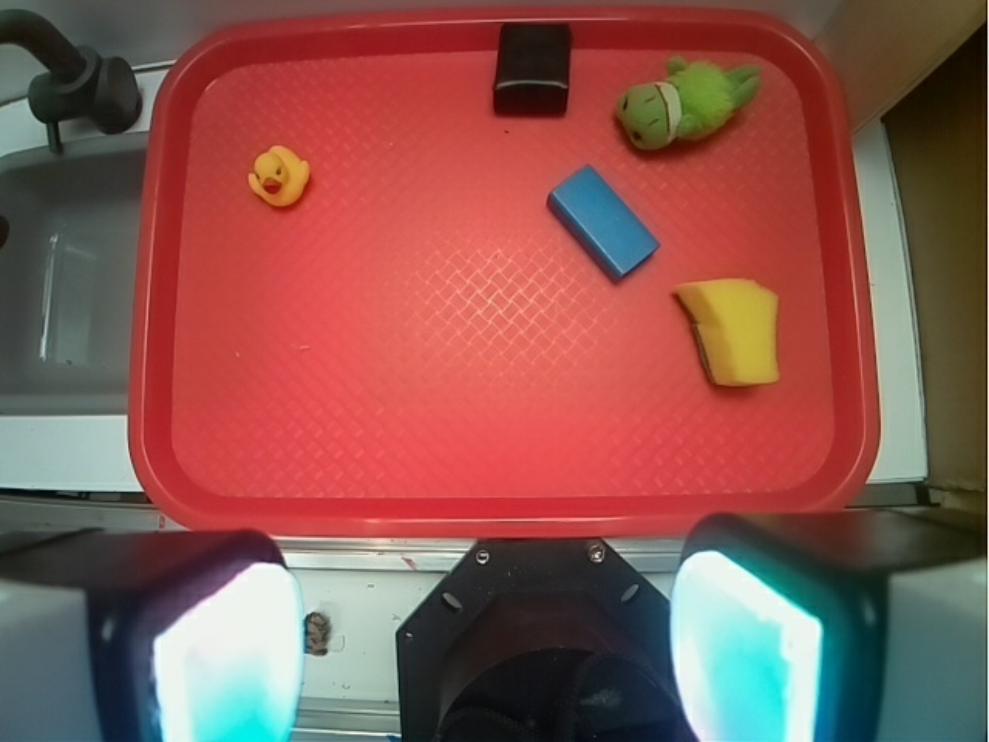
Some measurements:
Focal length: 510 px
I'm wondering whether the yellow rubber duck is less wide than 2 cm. No.
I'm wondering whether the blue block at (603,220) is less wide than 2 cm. No.
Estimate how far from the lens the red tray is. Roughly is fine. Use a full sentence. Looking through the camera, the red tray is about 28 cm away.
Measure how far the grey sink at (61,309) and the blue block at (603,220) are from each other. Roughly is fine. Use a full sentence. The distance separating the grey sink and the blue block at (603,220) is roughly 34 cm.
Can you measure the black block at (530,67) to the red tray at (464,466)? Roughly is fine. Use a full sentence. The black block at (530,67) and the red tray sit about 23 cm from each other.
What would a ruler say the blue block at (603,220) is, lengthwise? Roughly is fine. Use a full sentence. The overall length of the blue block at (603,220) works out to 6 cm.
